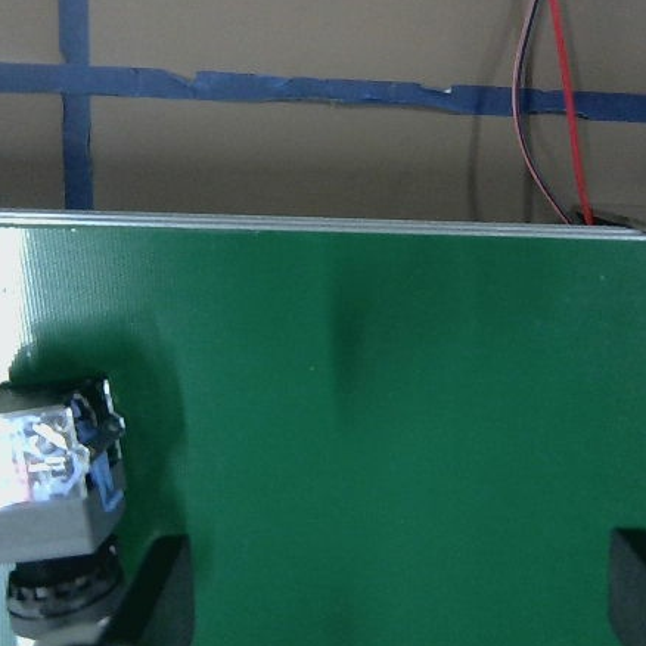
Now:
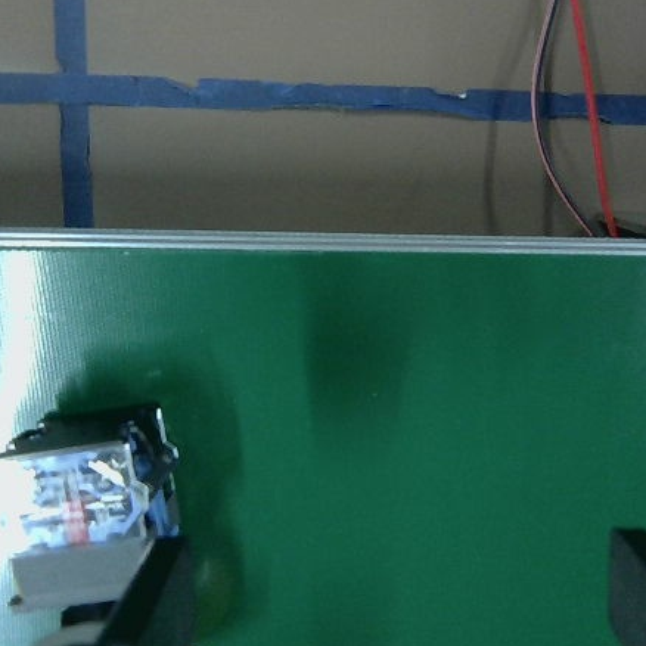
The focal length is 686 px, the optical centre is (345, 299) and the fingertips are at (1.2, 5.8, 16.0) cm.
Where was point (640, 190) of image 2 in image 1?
[616, 183]
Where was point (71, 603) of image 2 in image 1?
[17, 561]
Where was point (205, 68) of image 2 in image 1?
[204, 61]
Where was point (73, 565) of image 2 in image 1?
[17, 524]
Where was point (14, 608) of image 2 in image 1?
out of view
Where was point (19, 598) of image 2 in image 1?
out of view
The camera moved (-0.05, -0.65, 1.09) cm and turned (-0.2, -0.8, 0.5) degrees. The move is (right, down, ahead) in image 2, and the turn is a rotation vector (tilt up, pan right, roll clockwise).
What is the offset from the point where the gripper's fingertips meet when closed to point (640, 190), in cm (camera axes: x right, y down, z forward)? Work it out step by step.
In image 1: (616, 183)
Lens distortion: small
Corrected for the turn = (616, 183) rotated by (0.2, 0.8, -0.5) degrees = (626, 177)
Shift in x = 626 - 640 = -14 px
Pixels from centre = 626 - 345 = 281 px
Depth = (focal length * move right - pixels from centre * move ahead) / shift = (686 * (-0.05) - 281 * 1.09) / (-14) = (-34.3 - 306.29) / (-14) = -340.59 / (-14) = 24.3 cm
Right of the camera = (x - centre x) * depth / focal length = (640 - 345) * 24.3 / 686 = 10.4 cm
Down from the camera = (y - centre y) * depth / focal length = (190 - 299) * 24.3 / 686 = -3.9 cm
From the fingertips = (right, down, depth) - fingertips = (10.4, -3.9, 24.3) - (1.2, 5.8, 16.0) = (9.2, -9.7, 8.3) cm
Would closing now pinch that exact spot? no
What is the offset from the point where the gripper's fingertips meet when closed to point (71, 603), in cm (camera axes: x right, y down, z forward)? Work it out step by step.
In image 1: (17, 561)
Lens distortion: small
Corrected for the turn = (17, 561) rotated by (0.2, 0.8, -0.5) degrees = (31, 559)
Shift in y = 559 - 603 = -44 px
Pixels from centre = 559 - 299 = 260 px
Depth = (focal length * move down - pixels from centre * move ahead) / shift = (686 * (-0.65) - 260 * 1.09) / (-44) = (-445.9 - 283.4) / (-44) = -729.3 / (-44) = 16.6 cm
Right of the camera = (x - centre x) * depth / focal length = (71 - 345) * 16.6 / 686 = -6.6 cm
Down from the camera = (y - centre y) * depth / focal length = (603 - 299) * 16.6 / 686 = 7.4 cm
From the fingertips = (right, down, depth) - fingertips = (-6.6, 7.4, 16.6) - (1.2, 5.8, 16.0) = (-7.8, 1.6, 0.6) cm
Would closing now pinch that exact spot? no
